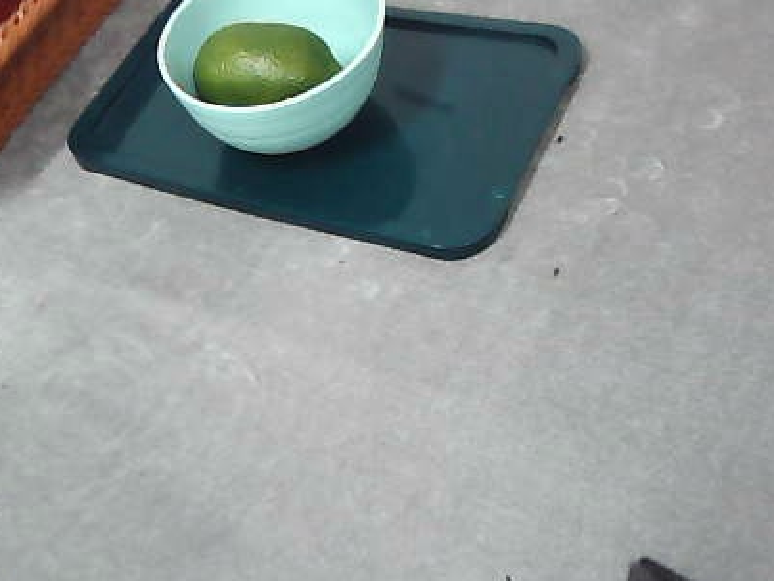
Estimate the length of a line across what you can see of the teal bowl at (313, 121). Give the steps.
True size ≈ 11.7 cm
Opposite edges: (158, 53), (380, 53)
Size in pixels = 380 - 158 = 222 px
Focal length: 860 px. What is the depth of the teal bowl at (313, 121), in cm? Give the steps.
Depth = focal length * true size / size in pixels = 860 * 11.7 / 222 = 45.3 cm
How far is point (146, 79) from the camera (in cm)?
53.7
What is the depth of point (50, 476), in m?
0.401
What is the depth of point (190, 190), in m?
0.473
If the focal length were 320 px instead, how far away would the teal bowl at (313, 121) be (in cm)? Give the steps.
Depth = focal length * true size / size in pixels = 320 * 11.7 / 222 = 16.9 cm
